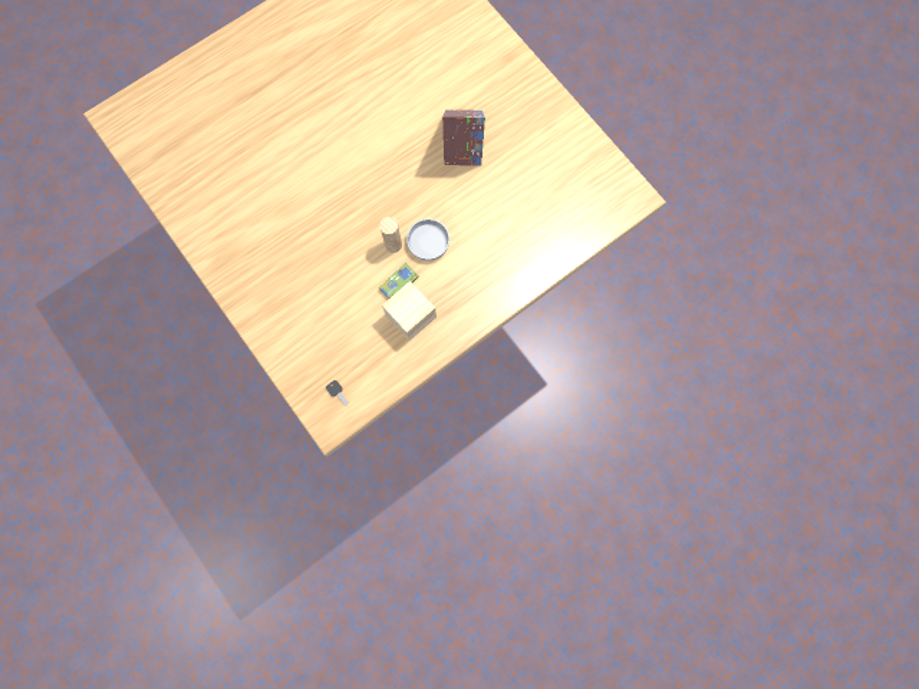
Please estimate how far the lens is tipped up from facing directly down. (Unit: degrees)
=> 13
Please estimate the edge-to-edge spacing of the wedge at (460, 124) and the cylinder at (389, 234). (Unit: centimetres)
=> 15
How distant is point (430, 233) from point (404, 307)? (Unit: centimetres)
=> 16
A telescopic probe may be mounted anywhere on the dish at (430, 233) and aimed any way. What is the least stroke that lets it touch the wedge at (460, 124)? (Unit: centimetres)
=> 11
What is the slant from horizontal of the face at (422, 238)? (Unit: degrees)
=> 0
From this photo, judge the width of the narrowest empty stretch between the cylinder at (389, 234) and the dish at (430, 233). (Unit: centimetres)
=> 1
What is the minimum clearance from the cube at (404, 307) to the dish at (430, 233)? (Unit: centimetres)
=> 5
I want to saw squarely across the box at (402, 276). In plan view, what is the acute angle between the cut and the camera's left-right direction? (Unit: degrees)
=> 44
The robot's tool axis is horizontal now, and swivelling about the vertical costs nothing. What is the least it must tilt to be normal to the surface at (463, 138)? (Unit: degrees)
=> 0
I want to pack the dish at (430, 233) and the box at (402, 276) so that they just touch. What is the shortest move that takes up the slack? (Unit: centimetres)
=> 2
